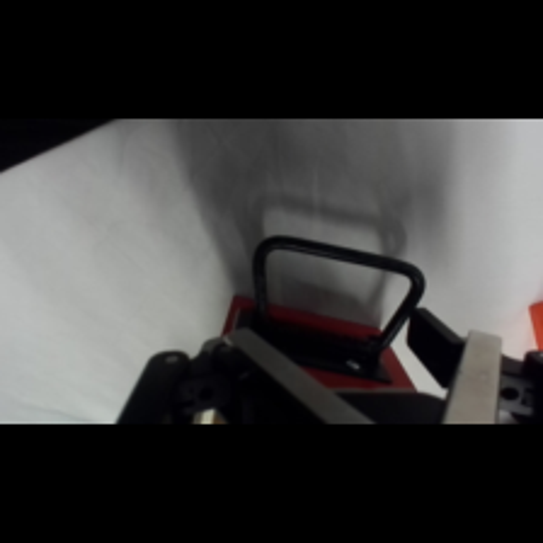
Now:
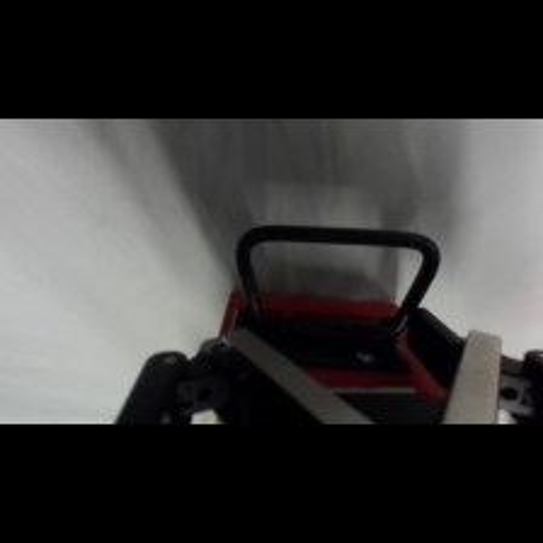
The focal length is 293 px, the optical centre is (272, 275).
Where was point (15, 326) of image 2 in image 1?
[22, 340]
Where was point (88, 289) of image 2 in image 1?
[97, 311]
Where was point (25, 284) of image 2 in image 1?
[39, 303]
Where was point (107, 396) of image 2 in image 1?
[99, 412]
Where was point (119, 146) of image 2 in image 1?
[144, 196]
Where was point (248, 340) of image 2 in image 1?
on the gripper
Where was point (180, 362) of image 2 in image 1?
on the gripper
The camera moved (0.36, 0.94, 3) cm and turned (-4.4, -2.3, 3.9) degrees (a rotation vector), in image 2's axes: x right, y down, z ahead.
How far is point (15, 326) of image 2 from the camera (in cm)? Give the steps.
In image 1: (22, 340)
Lens distortion: small
Without the rotation = (22, 340) rotated by (4.4, 2.3, -3.9) degrees = (49, 331)
Shift in x = 49 - 15 = 34 px
Pixels from centre = 49 - 272 = -223 px
Depth = (focal length * move right - pixels from centre * move ahead) / shift = (293 * 0.36 - (-223) * 3) / 34 = (105.48 - (-669)) / 34 = 774.48 / 34 = 22.8 cm
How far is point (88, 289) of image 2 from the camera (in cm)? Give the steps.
In image 1: (97, 311)
Lens distortion: small
Without the rotation = (97, 311) rotated by (4.4, 2.3, -3.9) degrees = (116, 299)
Shift in x = 116 - 88 = 28 px
Pixels from centre = 116 - 272 = -156 px
Depth = (focal length * move right - pixels from centre * move ahead) / shift = (293 * 0.36 - (-156) * 3) / 28 = (105.48 - (-468)) / 28 = 573.48 / 28 = 20.5 cm
